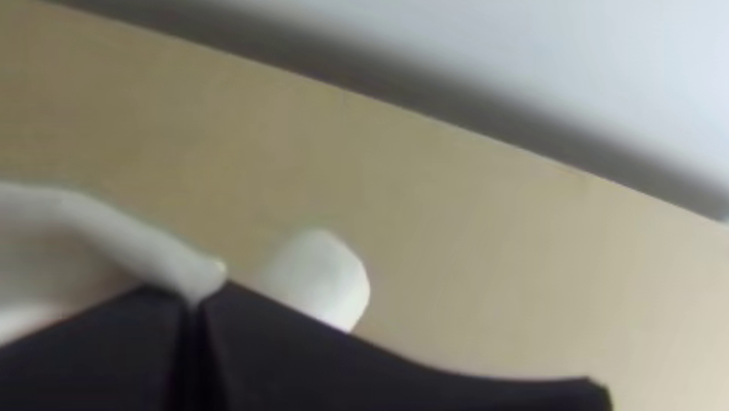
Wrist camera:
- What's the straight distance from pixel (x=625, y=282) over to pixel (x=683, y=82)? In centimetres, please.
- 24.1 centimetres
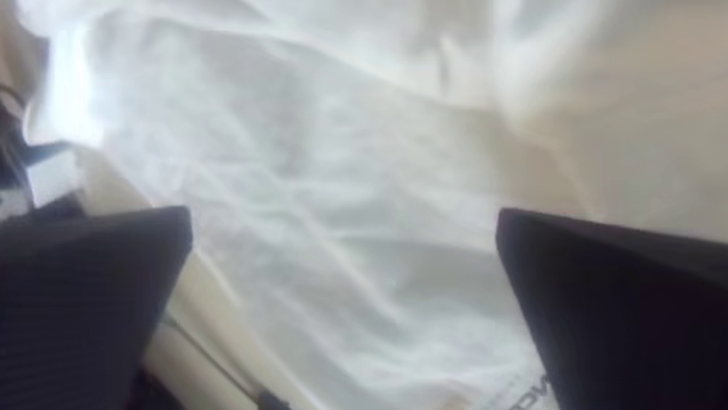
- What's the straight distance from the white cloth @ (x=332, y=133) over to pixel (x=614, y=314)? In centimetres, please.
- 15.5 centimetres
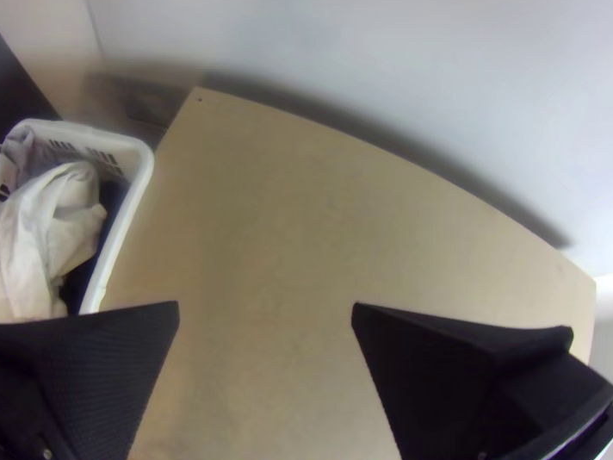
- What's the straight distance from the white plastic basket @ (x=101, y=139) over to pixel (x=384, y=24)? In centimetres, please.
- 49.5 centimetres
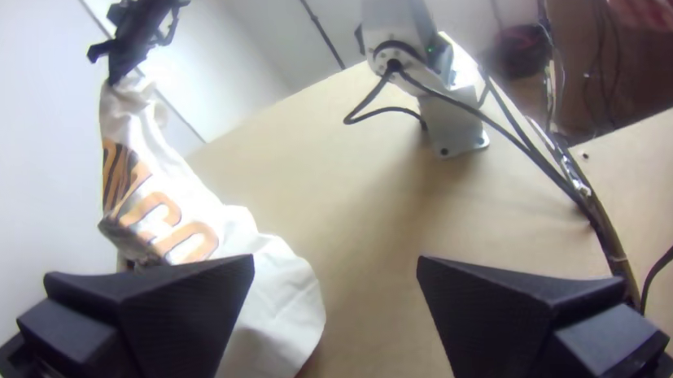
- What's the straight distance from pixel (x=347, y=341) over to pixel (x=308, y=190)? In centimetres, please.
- 18.7 centimetres
